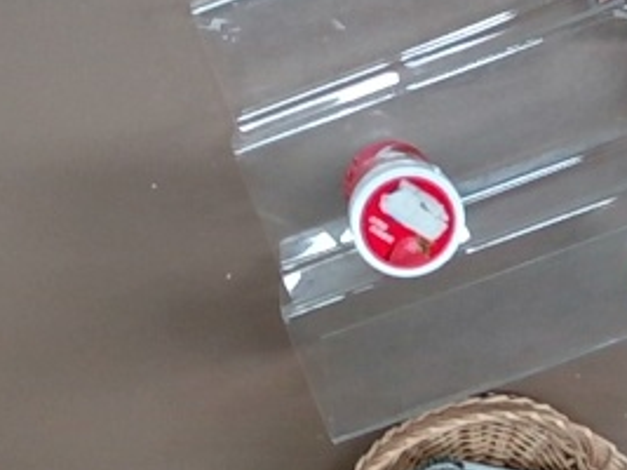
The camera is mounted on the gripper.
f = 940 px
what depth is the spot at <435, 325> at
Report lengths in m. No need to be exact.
Maybe 0.51 m.
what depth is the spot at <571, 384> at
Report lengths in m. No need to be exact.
Maybe 0.63 m.
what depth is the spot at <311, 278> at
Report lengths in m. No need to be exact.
Maybe 0.57 m.
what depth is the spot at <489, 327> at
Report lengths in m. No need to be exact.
Maybe 0.50 m.
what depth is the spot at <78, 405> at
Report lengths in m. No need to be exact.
Maybe 0.63 m.
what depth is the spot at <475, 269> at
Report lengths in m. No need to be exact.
Maybe 0.58 m.
